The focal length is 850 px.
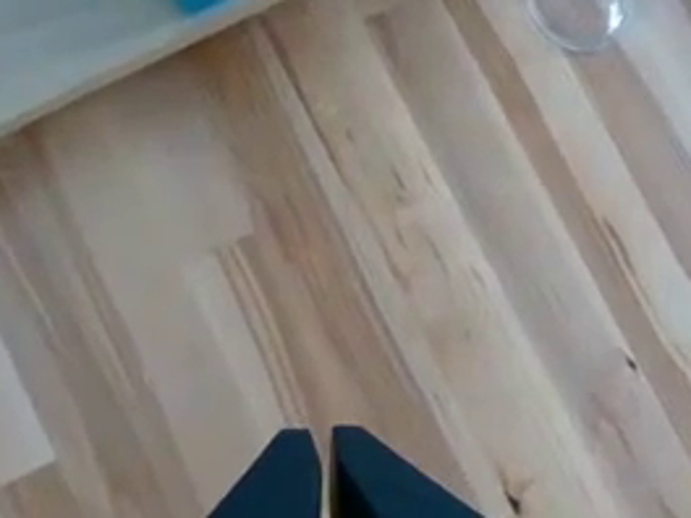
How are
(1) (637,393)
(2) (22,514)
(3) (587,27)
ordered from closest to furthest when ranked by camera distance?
(2) (22,514) < (1) (637,393) < (3) (587,27)

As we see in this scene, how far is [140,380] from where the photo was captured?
0.378 meters

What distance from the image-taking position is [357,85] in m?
0.429

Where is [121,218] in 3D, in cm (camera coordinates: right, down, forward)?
(-10.6, -1.9, 39.2)

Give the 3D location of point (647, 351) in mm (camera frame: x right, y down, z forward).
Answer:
(145, 46, 429)

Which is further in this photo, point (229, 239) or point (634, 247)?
point (634, 247)

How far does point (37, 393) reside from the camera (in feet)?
1.205

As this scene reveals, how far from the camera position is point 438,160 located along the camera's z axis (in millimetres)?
429

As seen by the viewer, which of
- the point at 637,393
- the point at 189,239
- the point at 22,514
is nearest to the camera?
the point at 22,514

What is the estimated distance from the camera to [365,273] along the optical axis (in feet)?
1.345

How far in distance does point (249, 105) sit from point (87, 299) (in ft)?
0.402

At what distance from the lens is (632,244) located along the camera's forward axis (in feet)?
1.441

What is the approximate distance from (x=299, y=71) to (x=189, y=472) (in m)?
0.201

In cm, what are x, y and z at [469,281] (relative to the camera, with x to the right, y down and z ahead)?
(5.8, 1.1, 41.9)

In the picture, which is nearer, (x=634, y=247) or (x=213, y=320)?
(x=213, y=320)

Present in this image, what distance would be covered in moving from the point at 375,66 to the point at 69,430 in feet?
0.755

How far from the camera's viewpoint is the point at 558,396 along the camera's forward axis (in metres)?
0.415

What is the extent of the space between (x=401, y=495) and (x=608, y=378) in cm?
36.2

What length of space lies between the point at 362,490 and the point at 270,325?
314 mm

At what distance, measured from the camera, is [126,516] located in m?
0.364

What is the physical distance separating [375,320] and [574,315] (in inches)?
3.86

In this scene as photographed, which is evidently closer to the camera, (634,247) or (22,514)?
(22,514)

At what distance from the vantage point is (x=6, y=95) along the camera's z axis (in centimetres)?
34.8
